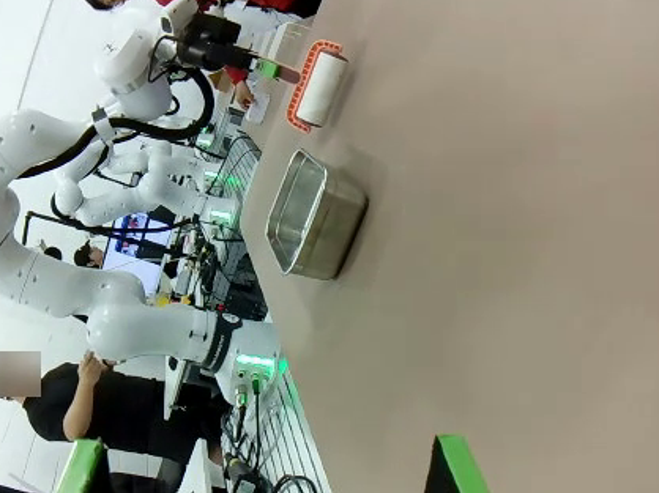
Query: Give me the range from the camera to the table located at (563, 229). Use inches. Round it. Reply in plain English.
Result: The camera sees the table located at (563, 229) at a depth of 13 in.
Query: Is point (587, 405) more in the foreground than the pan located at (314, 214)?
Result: yes
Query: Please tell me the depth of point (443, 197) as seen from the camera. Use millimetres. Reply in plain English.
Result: The depth of point (443, 197) is 474 mm.
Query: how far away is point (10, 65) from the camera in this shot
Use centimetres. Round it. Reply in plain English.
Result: Relative to the camera, point (10, 65) sits at a depth of 399 cm.
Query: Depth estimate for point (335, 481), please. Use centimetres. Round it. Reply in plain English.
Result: Measured from the camera, point (335, 481) is 49 cm away.
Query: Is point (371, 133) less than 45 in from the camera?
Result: yes
